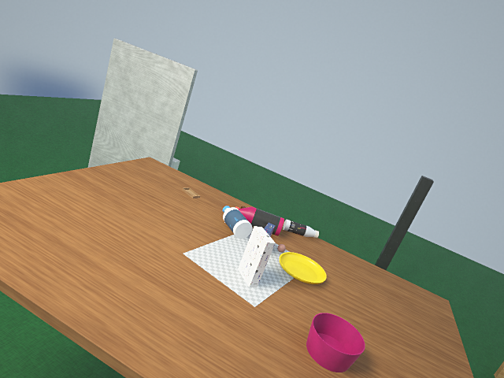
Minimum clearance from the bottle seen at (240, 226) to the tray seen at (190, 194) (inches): 6
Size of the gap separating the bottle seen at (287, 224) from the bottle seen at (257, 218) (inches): 1
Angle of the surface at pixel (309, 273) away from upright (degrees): 90
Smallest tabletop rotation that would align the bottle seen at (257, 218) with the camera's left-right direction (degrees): 7
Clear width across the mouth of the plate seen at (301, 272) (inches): 6
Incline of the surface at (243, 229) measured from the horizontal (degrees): 90
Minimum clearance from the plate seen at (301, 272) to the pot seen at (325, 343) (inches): 8
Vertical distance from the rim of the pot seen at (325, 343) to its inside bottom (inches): 2
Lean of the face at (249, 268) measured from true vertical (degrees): 0
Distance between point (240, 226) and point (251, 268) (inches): 9
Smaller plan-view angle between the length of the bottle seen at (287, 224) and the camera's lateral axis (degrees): 0
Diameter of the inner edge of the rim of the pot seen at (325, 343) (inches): 5
